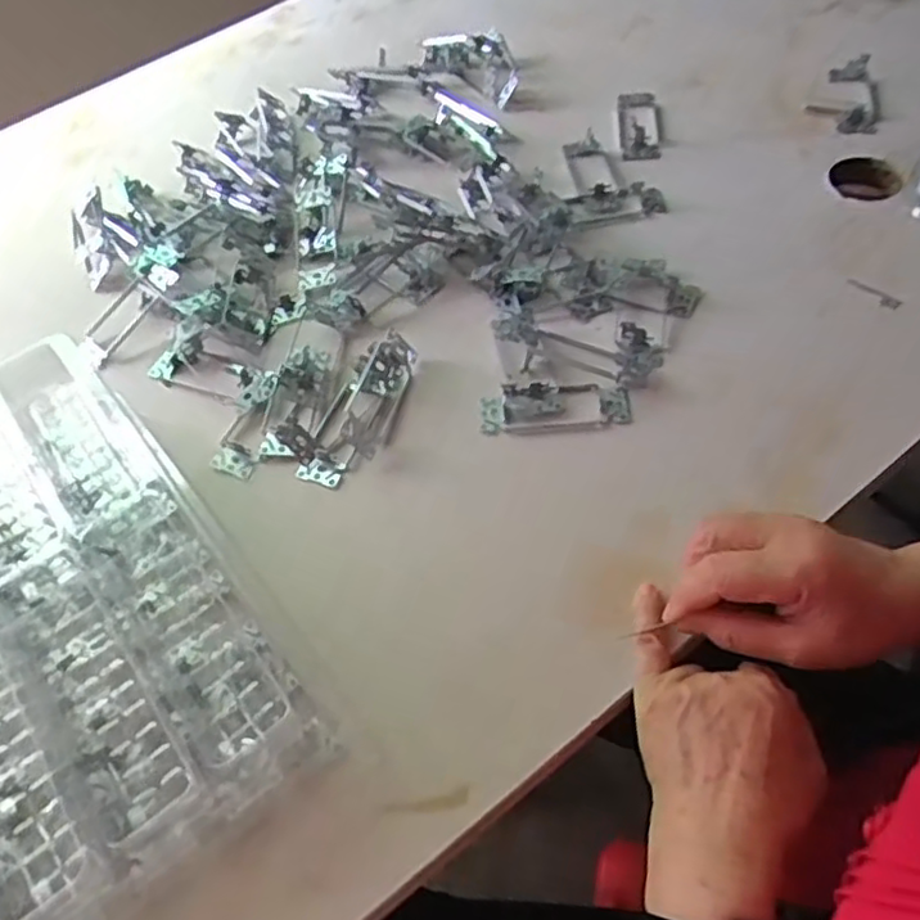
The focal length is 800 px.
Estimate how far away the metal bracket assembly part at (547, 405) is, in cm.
58.0
